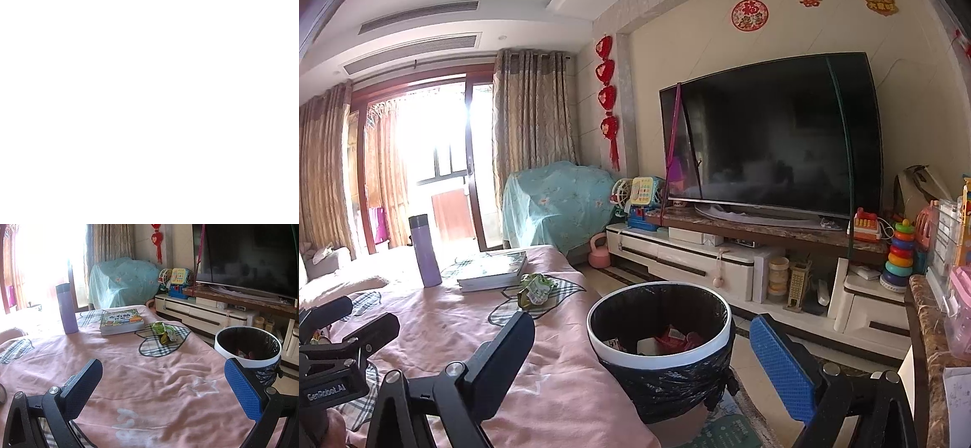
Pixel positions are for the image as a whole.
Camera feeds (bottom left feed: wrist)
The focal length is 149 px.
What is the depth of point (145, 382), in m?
0.281
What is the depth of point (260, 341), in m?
0.405
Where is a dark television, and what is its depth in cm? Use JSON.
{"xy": [251, 255], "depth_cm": 104.5}
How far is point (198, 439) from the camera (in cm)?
15.4
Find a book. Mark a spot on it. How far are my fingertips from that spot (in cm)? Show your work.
Where the fingertips would meet: pixel (161, 355), depth ≈ 13.1 cm
Book: pixel (121, 320), depth ≈ 54.0 cm
Ahead = object depth - fingertip depth = 54.0 - 13.1 = 40.9 cm
Right of the fingertips ≈ -15.0 cm
Down from the fingertips ≈ -2.2 cm
Distance = √(ahead² + right² + down²) = √(40.9² + (-15.0)² + (-2.2)²) = 43.6 cm
